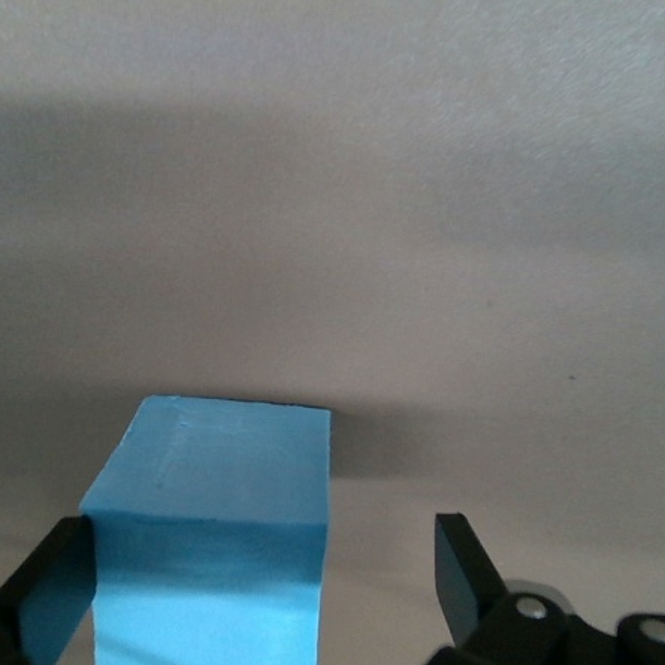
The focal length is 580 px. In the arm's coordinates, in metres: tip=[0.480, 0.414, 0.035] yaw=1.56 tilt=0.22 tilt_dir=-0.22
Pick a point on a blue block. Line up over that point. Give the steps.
Blue block: at (215, 525)
Going straight down, the gripper lands at: (266, 526)
Error right in the image ≈ -0.010 m
Error up in the image ≈ 0.015 m
Image right, in the arm's axes = (cos(yaw), sin(yaw)) = (cos(1.56), sin(1.56)) = (0.011, 1.000)
Image up, in the arm's axes = (-sin(yaw), cos(yaw)) = (-1.000, 0.011)
Move = error right × image right + error up × image up = -0.010 × (0.011, 1.000) + 0.015 × (-1.000, 0.011) = (-0.015, -0.010) m
Goal = tip + move = (0.480, 0.414) + (-0.015, -0.010) = (0.465, 0.404) m
Length of the move = √((-0.015)² + (-0.010)²) = 0.018 m
Already lined up (within 0.02 m)? 0.018 < 0.02, so yes
